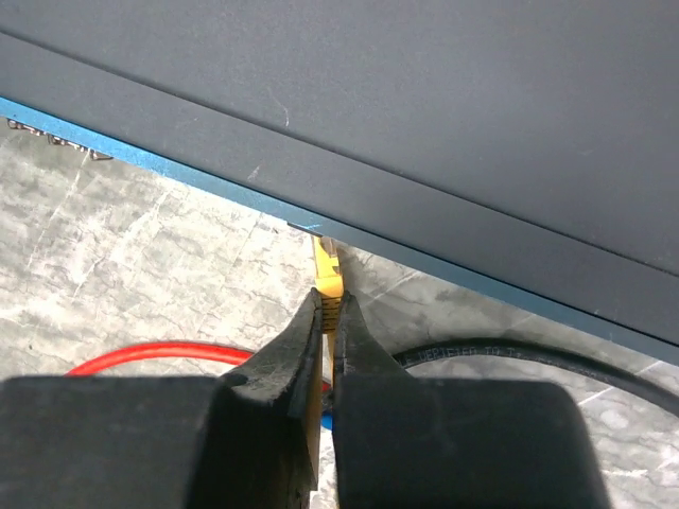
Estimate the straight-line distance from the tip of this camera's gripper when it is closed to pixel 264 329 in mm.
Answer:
34

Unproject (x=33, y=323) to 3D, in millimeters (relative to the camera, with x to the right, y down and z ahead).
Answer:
(-138, 32, 181)

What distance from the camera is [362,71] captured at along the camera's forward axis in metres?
0.093

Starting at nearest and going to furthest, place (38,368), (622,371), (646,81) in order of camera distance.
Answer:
(646,81)
(622,371)
(38,368)

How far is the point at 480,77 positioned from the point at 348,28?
31mm

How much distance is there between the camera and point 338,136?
0.098m

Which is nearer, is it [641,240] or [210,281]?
[641,240]

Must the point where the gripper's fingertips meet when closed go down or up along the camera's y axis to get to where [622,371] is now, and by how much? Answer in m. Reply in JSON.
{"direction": "down", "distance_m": 0.024}

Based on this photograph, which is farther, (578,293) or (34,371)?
(34,371)

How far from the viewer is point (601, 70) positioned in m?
0.086

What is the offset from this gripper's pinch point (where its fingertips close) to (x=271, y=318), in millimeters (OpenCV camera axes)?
(-24, 7, 14)

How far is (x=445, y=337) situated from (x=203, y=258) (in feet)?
0.317

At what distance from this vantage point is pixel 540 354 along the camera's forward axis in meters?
0.147

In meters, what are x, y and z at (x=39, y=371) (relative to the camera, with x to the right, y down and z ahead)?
(-0.141, 0.055, 0.189)

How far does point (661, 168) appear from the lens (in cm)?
9.0

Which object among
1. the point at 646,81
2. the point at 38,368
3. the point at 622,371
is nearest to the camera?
the point at 646,81

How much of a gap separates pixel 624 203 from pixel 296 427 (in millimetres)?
86

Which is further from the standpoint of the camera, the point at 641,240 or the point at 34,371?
the point at 34,371

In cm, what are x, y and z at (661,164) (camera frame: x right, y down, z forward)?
(6.8, -1.9, 9.0)

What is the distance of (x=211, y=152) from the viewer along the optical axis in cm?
10.3

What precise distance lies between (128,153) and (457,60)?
8.4cm

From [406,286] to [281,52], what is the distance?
8.9cm

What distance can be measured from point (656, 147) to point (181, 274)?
155 millimetres

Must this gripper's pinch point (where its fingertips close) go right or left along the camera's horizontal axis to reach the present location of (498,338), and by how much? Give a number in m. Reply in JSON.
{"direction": "right", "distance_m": 0.060}

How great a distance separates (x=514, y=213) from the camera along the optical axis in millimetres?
97

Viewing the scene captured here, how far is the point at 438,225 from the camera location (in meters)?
0.100

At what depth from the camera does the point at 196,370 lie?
0.175 metres
